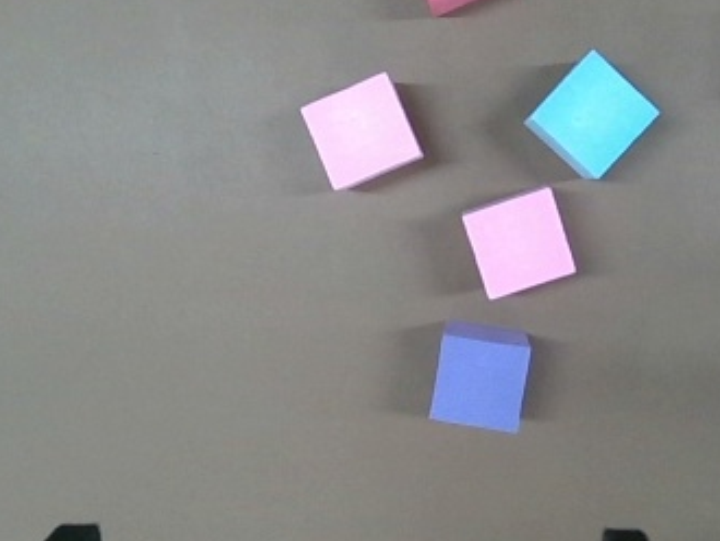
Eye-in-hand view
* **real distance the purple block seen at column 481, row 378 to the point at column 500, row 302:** 7.6 centimeters
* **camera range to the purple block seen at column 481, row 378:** 57.3 centimeters
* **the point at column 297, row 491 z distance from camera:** 66.3 centimeters
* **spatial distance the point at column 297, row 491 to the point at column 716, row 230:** 37.2 centimeters
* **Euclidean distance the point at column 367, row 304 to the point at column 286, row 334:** 6.6 centimeters
